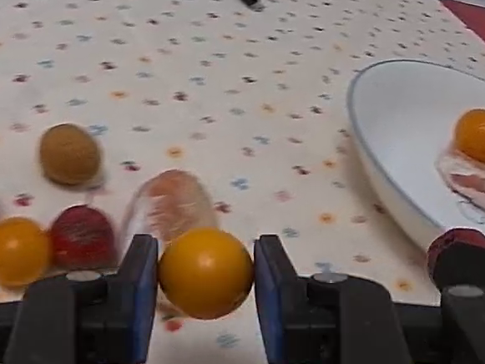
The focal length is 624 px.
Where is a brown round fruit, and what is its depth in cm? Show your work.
Pixel: (70, 166)
Endpoints: (37, 155), (102, 155)
Size in the image = 102 - 37 = 65 px
Real size ≈ 2.7 cm
Distance from the camera = focal length * real size / size in the image = 624 * 2.7 / 65 = 25.9 cm
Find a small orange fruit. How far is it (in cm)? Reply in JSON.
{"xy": [205, 272], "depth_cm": 13.7}
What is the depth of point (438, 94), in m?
0.386
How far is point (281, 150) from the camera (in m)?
0.330
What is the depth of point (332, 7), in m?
0.540
